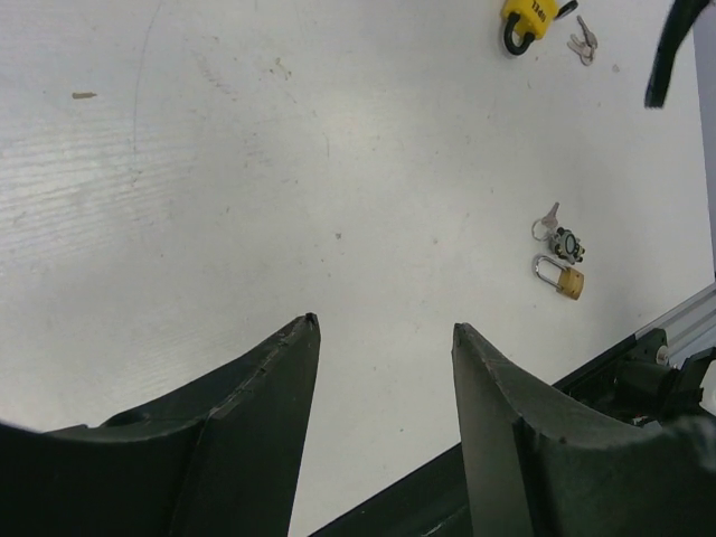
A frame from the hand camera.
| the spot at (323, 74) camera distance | 373mm |
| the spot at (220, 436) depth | 75mm |
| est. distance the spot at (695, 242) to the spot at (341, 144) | 548mm |
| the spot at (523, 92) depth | 467mm |
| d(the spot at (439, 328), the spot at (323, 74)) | 233mm |
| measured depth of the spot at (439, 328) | 435mm |
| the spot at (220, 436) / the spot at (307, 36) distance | 352mm |
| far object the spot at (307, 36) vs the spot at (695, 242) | The spot at (695, 242) |
